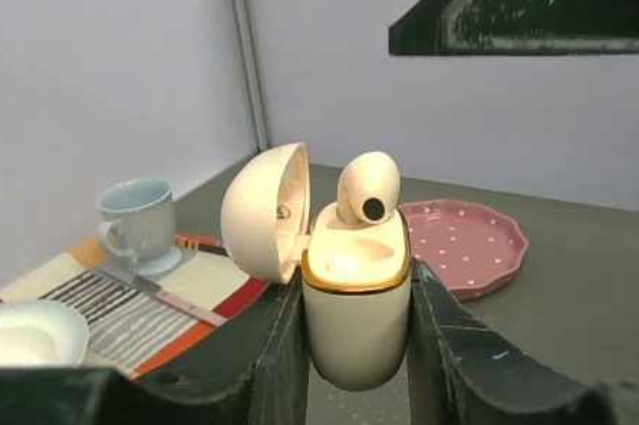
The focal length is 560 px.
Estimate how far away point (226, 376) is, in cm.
7.6
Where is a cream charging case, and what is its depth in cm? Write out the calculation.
Position in the image: (355, 266)
Opposite edges: (255, 156), (404, 352)
Size in pixels = sqrt((404 - 255)^2 + (352 - 156)^2) = 246 px
Actual size ≈ 5.3 cm
Depth = focal length * actual size / size in pixels = 560 * 5.3 / 246 = 12.1 cm
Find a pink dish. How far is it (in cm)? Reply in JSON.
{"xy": [470, 243], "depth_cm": 66.2}
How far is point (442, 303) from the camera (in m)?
0.112
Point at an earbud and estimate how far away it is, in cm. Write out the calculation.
Position in the image: (368, 183)
Opposite edges: (337, 186), (398, 190)
Size in pixels = sqrt((398 - 337)^2 + (190 - 186)^2) = 61 px
Actual size ≈ 1.4 cm
Depth = focal length * actual size / size in pixels = 560 * 1.4 / 61 = 12.9 cm
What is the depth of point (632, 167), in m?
0.741
